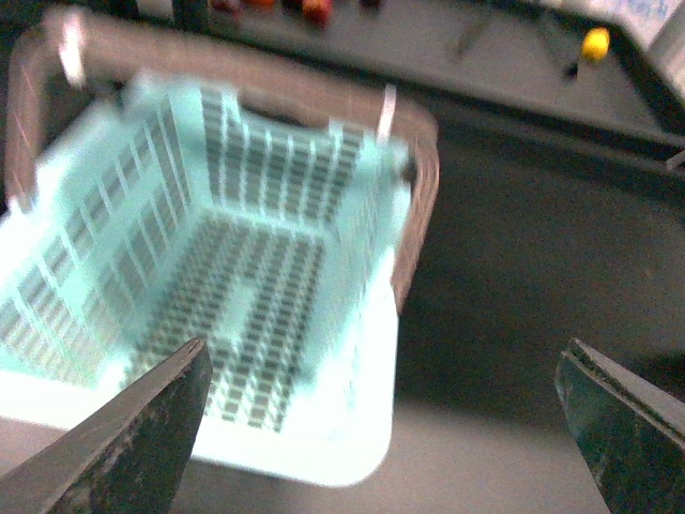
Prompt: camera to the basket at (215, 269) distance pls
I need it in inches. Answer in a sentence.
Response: The basket at (215, 269) lies at roughly 20.7 inches from the camera.

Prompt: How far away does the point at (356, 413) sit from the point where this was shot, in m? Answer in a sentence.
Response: The estimated depth of the point at (356, 413) from the camera is 0.277 metres.

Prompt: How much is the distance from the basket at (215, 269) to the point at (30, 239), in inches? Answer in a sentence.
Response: distance from the basket at (215, 269) to the point at (30, 239) is roughly 9.2 inches

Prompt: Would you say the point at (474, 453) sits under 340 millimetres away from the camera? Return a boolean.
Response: False

